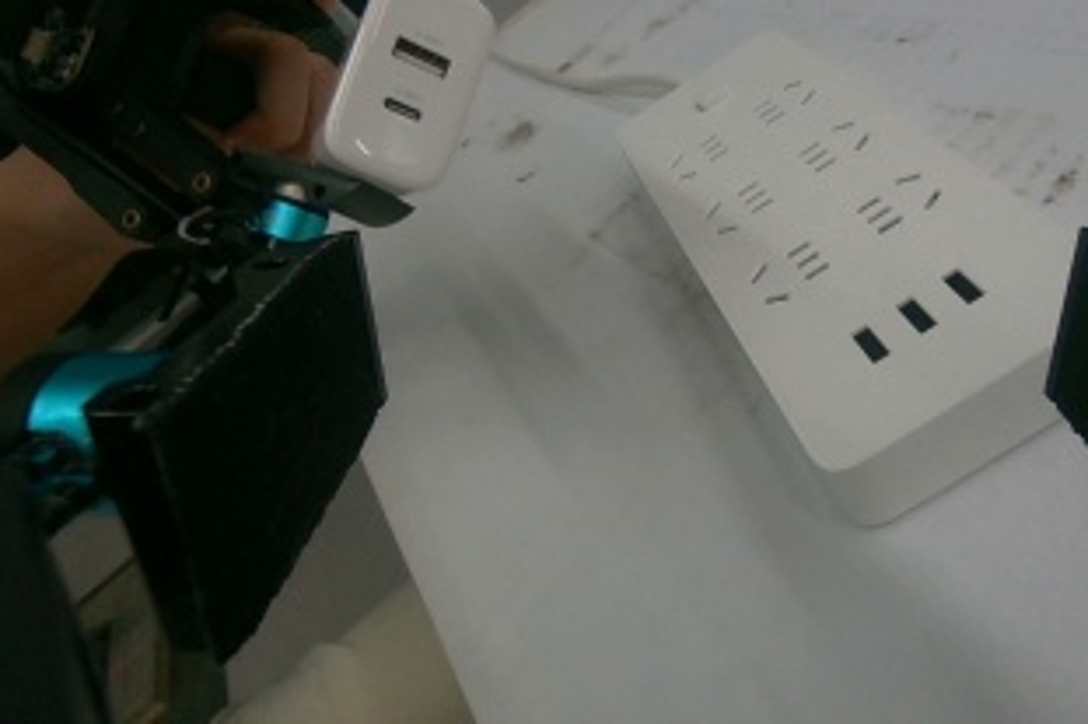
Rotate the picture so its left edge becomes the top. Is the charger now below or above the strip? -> Above.
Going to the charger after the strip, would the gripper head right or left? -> Left.
